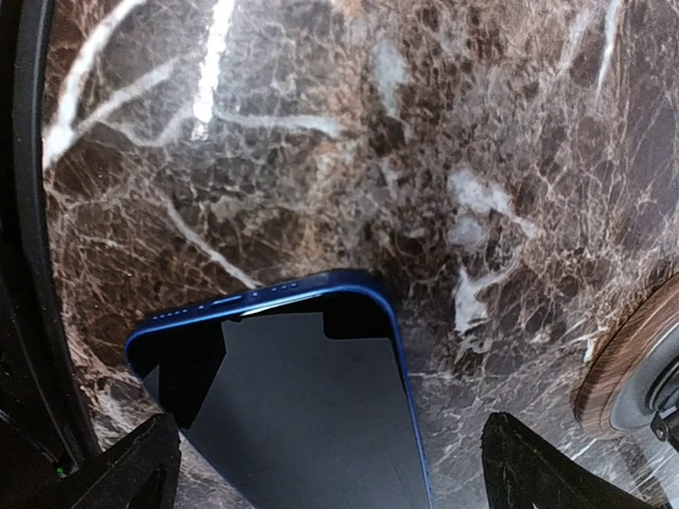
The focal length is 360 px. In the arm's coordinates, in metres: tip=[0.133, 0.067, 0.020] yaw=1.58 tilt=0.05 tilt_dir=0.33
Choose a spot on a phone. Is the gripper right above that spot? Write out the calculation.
Phone: pixel (281, 379)
Spot straight below the gripper: (330, 416)
Error right in the image ≈ -0.013 m
Error up in the image ≈ 0.017 m
Image right, in the arm's axes = (cos(yaw), sin(yaw)) = (cos(1.58), sin(1.58)) = (-0.009, 1.000)
Image up, in the arm's axes = (-sin(yaw), cos(yaw)) = (-1.000, -0.009)
Move = error right × image right + error up × image up = -0.013 × (-0.009, 1.000) + 0.017 × (-1.000, -0.009) = (-0.017, -0.013) m
Target = tip + move = (0.133, 0.067) + (-0.017, -0.013) = (0.116, 0.054) m
Distance to move = √((-0.017)² + (-0.013)²) = 0.021 m
Lined up (within 0.02 m)? 0.021 ≥ 0.02, so no
